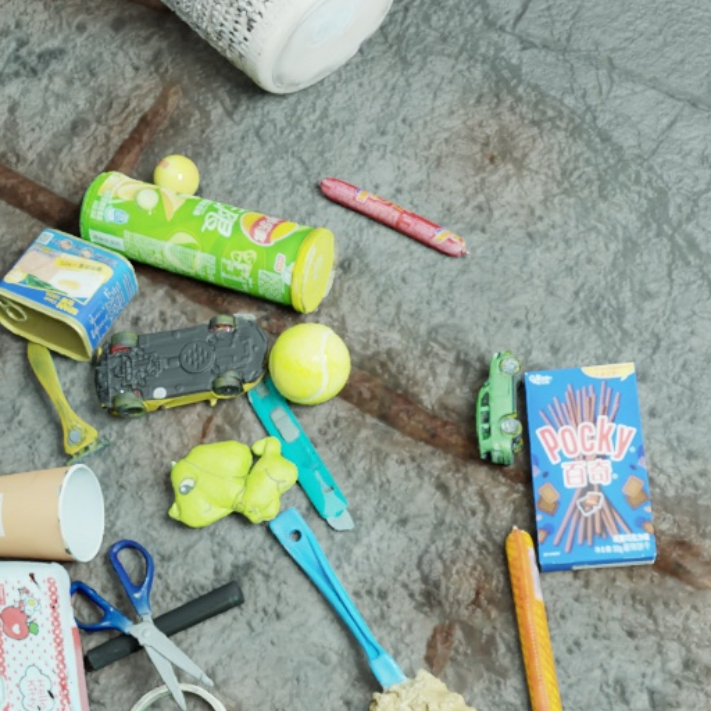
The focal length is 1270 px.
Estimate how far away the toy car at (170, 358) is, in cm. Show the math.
Edges: (93, 379), (267, 349)
Physical size across the line of sight ≈ 14.7 cm
Apparent size = √((267 − 93)² + (379 − 349)²) = 177 px
Depth = focal length × physical size / apparent size = 1270 × 14.7 / 177 = 105.5 cm
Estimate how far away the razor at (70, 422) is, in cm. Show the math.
Edges: (27, 346), (91, 453)
Physical size across the line of sight ≈ 10.7 cm
Apparent size = √((91 − 27)² + (453 − 346)²) = 125 px
Depth = focal length × physical size / apparent size = 1270 × 10.7 / 125 = 108.7 cm
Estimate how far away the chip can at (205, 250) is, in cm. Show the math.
Edges: (80, 206), (332, 276)
Physical size across the line of sight ≈ 22.2 cm
Apparent size = √((332 − 80)² + (276 − 206)²) = 262 px
Depth = focal length × physical size / apparent size = 1270 × 22.2 / 262 = 107.6 cm
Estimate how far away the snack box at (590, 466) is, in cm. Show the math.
Edges: (580, 367), (598, 567)
Physical size across the line of sight ≈ 15.4 cm
Apparent size = √((598 − 580)² + (567 − 367)²) = 201 px
Depth = focal length × physical size / apparent size = 1270 × 15.4 / 201 = 97.3 cm
